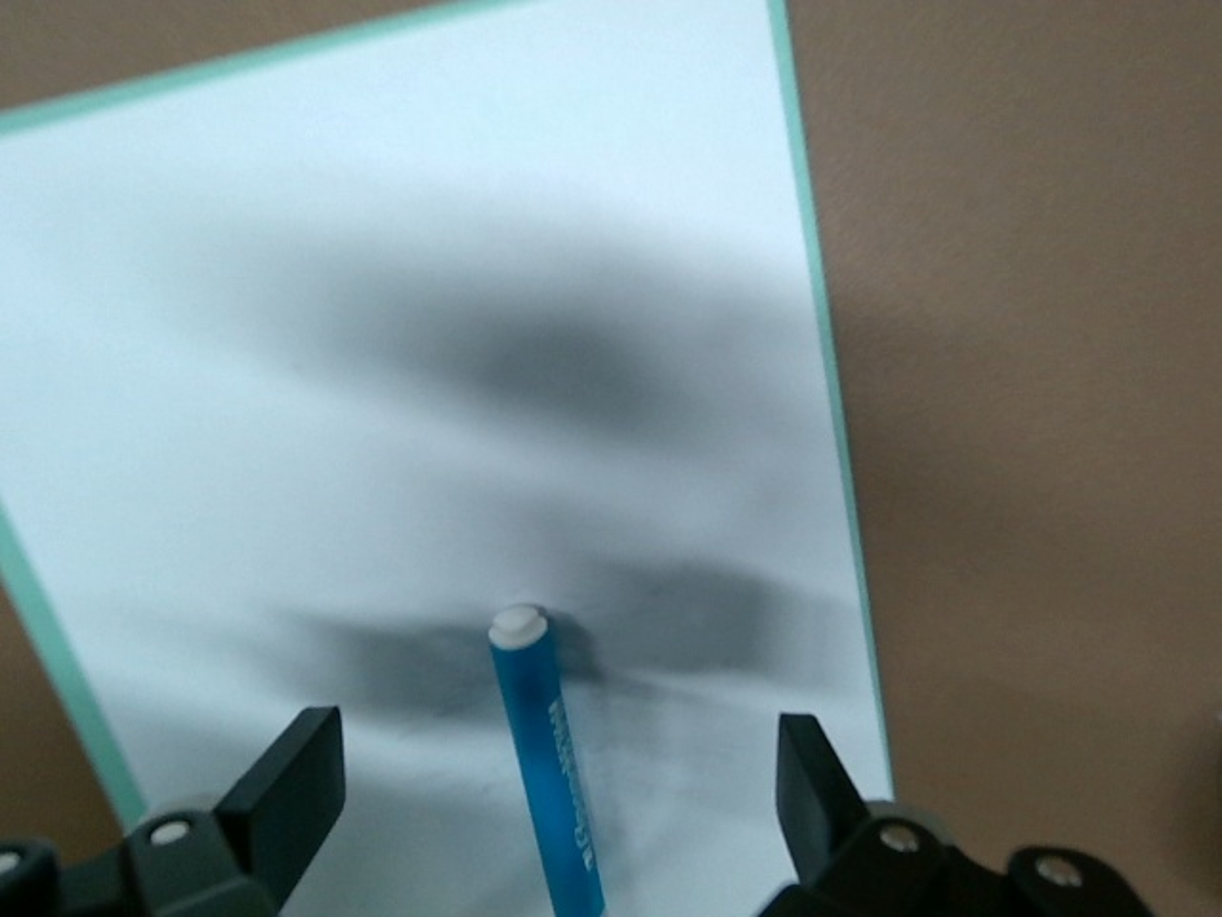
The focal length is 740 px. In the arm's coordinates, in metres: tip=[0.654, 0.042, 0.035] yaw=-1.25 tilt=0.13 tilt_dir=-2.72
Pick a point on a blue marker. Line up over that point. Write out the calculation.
Blue marker: at (524, 650)
Where the gripper would land: (572, 651)
Gap right in the image ≈ -0.011 m
Gap up in the image ≈ 0.007 m
Image right, in the arm's axes = (cos(yaw), sin(yaw)) = (cos(-1.25), sin(-1.25)) = (0.315, -0.949)
Image up, in the arm's axes = (-sin(yaw), cos(yaw)) = (0.949, 0.315)
Move = gap right · image right + gap up · image up = -0.011 · (0.315, -0.949) + 0.007 · (0.949, 0.315) = (0.003, 0.013) m
Goal = tip + move = (0.654, 0.042) + (0.003, 0.013) = (0.657, 0.055) m
Length of the move = √(0.003² + 0.013²) = 0.013 m
Lined up before the move (within 0.02 m)? 0.013 < 0.02, so yes
